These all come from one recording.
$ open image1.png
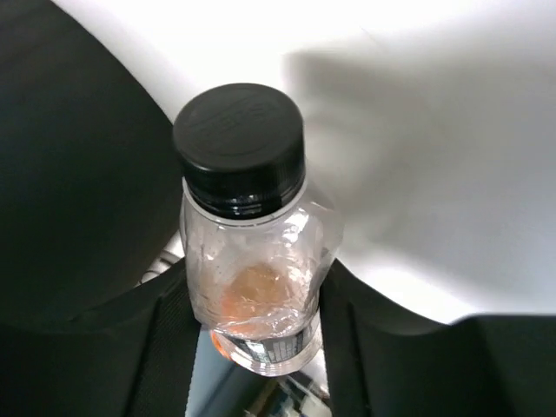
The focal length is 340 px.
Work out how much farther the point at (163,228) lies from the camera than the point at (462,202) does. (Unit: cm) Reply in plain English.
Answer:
Roughly 10.1 cm farther from the camera.
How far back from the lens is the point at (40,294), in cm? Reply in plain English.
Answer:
Estimated at 14.8 cm.
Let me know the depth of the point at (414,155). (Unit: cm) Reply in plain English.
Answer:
The point at (414,155) sits about 9.7 cm away.
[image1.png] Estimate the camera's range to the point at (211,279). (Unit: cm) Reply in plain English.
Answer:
Approximately 9.5 cm.
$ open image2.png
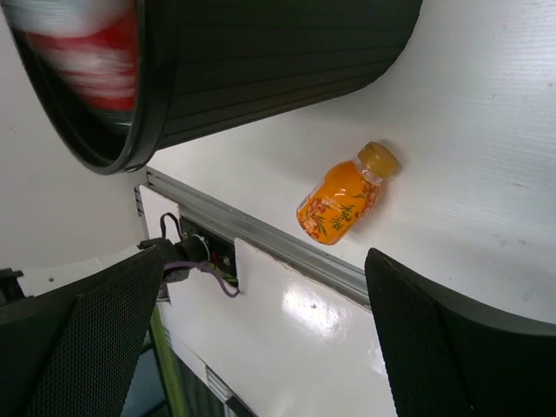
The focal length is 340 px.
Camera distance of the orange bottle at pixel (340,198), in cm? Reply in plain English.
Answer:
The orange bottle at pixel (340,198) sits about 35.3 cm away.
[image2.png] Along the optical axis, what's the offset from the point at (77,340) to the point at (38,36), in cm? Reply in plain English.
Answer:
Roughly 17.0 cm.
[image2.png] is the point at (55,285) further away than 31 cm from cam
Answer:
Yes
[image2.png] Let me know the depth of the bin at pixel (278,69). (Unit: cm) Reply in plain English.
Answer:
Looks like 20.4 cm.
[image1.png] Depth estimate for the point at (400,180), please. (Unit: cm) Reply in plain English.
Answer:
Around 10.8 cm.
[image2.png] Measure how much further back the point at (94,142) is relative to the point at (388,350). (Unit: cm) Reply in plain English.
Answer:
About 13.6 cm.
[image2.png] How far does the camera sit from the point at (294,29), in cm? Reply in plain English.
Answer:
Depth: 19.0 cm.
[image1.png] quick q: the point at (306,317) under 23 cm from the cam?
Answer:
Yes
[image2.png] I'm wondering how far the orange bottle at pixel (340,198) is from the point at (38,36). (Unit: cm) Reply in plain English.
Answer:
Somewhere around 29.1 cm.
